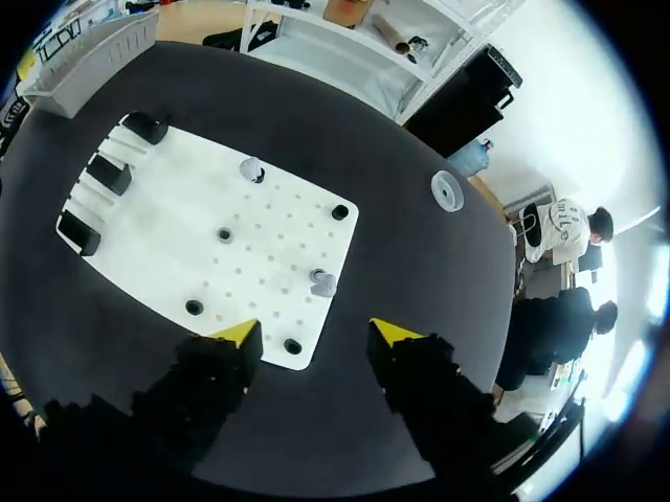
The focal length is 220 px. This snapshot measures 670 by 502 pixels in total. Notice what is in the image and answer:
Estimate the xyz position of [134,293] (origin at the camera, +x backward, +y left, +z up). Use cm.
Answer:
(-12.8, 15.2, -4.0)

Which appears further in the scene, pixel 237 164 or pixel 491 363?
pixel 491 363

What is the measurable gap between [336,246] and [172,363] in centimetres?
17.8

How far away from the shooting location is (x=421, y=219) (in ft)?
0.819

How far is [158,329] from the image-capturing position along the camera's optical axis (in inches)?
5.24

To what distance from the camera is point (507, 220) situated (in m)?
1.707

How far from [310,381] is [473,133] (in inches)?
60.25

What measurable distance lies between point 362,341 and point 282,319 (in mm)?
80

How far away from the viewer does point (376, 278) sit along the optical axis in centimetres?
20.9

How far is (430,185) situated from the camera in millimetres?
272

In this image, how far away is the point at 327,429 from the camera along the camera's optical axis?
157 millimetres

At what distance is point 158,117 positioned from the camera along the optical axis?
0.554 feet

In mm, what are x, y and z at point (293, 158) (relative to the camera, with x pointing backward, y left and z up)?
(-210, 29, 86)

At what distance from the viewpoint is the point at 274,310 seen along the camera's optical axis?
6.50 inches

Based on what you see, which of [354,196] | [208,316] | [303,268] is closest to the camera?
[208,316]

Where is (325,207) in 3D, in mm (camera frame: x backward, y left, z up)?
(-201, -3, 33)

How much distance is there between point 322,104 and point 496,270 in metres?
0.382

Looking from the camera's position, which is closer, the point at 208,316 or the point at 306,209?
the point at 208,316

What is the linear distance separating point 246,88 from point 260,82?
2.3 cm

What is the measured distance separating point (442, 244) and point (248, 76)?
33.7 cm

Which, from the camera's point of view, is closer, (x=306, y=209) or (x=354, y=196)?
(x=306, y=209)

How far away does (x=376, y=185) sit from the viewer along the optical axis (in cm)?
23.7

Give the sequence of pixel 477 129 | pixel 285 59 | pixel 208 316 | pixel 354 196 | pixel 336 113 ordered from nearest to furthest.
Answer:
pixel 208 316 → pixel 354 196 → pixel 336 113 → pixel 477 129 → pixel 285 59
